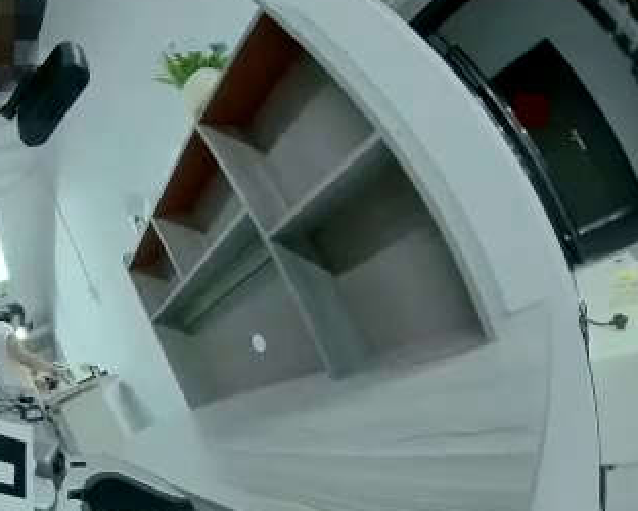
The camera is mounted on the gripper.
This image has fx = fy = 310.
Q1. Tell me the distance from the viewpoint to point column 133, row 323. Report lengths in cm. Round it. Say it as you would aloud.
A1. one hundred thirty-two centimetres

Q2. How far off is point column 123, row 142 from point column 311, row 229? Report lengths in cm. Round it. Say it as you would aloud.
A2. eighty-eight centimetres

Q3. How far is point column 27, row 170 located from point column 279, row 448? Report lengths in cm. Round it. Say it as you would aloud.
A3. two hundred eighty-six centimetres

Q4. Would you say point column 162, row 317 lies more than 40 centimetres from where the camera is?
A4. yes

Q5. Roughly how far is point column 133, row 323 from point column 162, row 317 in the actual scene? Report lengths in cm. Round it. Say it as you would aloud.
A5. fifty-eight centimetres

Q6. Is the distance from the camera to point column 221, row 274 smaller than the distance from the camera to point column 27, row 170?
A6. yes

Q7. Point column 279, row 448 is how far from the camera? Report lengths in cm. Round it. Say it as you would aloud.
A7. twenty-eight centimetres

